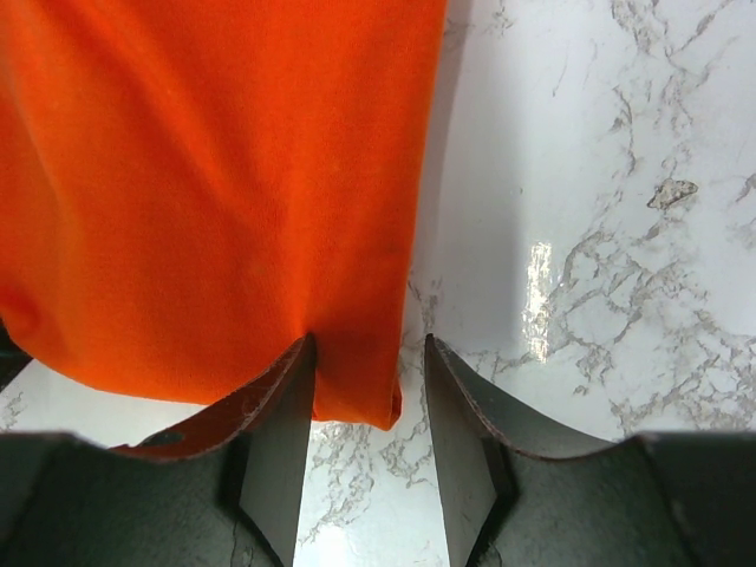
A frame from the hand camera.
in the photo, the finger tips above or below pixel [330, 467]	above
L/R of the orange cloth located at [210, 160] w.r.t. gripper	left
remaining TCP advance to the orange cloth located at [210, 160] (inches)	1.5
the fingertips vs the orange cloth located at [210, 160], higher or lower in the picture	lower
